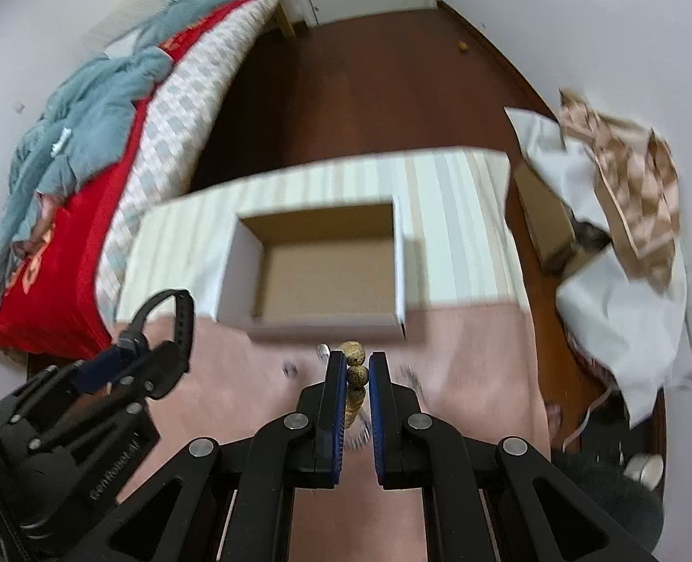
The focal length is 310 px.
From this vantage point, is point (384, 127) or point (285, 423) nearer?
point (285, 423)

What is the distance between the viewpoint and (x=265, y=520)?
0.143ft

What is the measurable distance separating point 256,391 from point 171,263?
0.247m

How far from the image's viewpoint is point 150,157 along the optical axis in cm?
53.0

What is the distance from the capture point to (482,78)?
42.18 inches

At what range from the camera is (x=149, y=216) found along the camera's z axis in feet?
1.572

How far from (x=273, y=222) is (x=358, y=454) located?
0.260 meters

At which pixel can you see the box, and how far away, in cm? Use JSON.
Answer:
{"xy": [324, 327], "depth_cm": 27.9}

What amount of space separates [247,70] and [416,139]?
130.2 cm

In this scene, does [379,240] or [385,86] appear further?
[385,86]

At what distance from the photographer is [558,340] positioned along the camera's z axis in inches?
25.03

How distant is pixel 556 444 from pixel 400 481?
766mm

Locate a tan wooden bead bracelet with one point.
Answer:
(358,375)

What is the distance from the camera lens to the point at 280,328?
0.282 metres

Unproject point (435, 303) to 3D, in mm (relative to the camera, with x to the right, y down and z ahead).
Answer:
(92, 24, 310)

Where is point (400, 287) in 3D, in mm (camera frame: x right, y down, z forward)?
(45, 6, 254)

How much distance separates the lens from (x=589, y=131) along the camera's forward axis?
1.763ft

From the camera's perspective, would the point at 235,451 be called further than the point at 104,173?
No

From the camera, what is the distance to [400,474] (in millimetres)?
63
